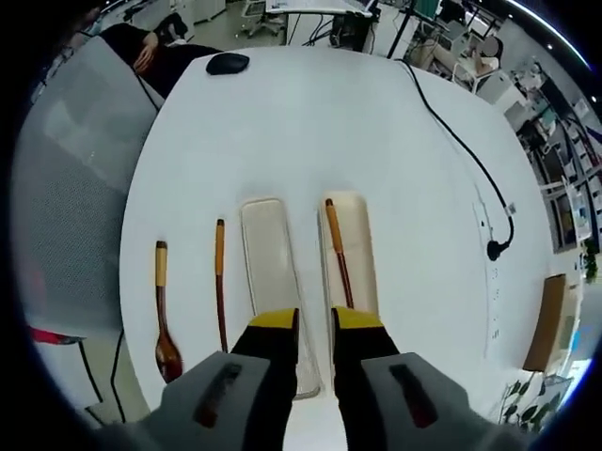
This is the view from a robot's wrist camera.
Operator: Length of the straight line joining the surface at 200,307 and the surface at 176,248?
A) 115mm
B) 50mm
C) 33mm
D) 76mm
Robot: D) 76mm
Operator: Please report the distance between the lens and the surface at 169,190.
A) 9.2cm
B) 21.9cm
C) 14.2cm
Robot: B) 21.9cm
